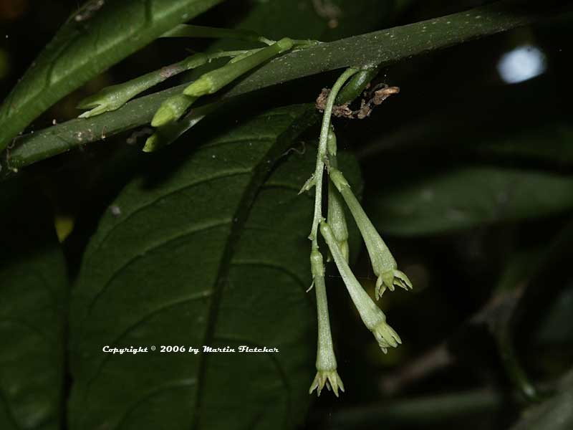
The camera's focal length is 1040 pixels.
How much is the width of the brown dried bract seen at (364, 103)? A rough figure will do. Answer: It's about 4 millimetres across.
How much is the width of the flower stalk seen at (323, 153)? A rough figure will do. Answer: It's about 1 millimetre across.
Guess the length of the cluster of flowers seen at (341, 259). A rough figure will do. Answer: About 44 millimetres, I think.
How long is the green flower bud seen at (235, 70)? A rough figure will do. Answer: Looks like 16 millimetres.
